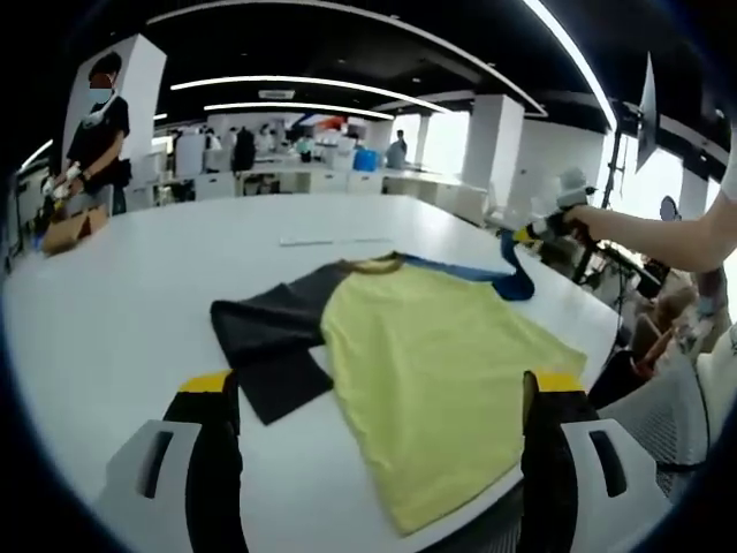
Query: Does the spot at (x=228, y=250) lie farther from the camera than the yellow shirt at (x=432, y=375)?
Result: Yes
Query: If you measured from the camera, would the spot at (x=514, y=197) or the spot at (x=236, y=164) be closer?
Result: spot at (x=236, y=164)
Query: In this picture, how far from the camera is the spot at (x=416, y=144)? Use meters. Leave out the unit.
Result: 5.39
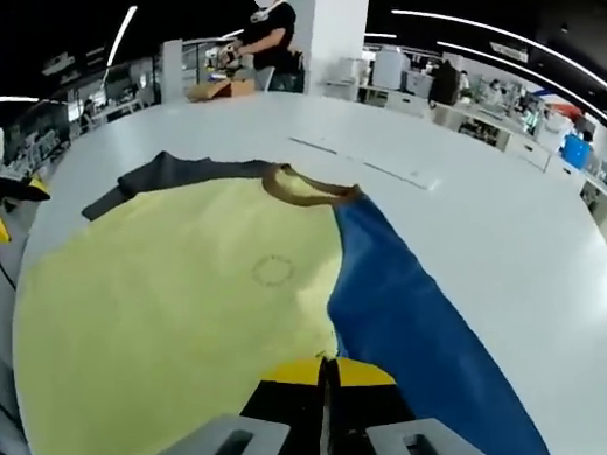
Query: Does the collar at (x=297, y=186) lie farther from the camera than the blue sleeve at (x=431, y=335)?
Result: Yes
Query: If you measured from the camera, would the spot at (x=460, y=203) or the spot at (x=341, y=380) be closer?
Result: spot at (x=341, y=380)
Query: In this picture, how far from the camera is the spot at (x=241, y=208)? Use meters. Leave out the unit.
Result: 0.25
